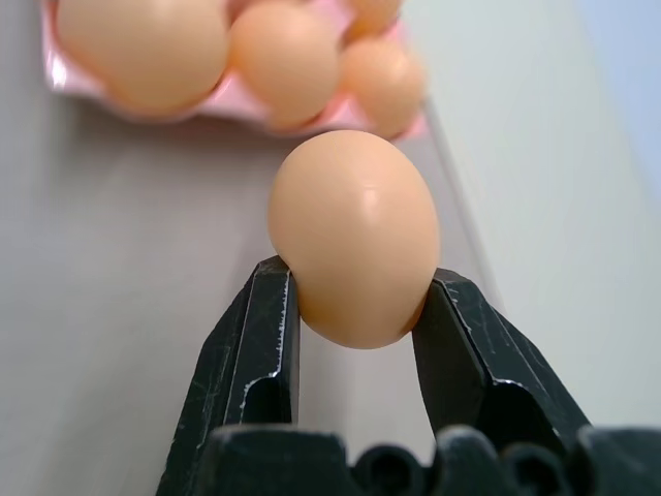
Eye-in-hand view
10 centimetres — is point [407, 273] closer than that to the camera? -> yes
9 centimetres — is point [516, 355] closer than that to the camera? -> yes
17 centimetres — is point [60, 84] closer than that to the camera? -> yes
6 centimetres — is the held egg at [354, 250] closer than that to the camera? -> no
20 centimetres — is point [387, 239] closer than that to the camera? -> yes
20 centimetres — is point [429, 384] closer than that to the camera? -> yes
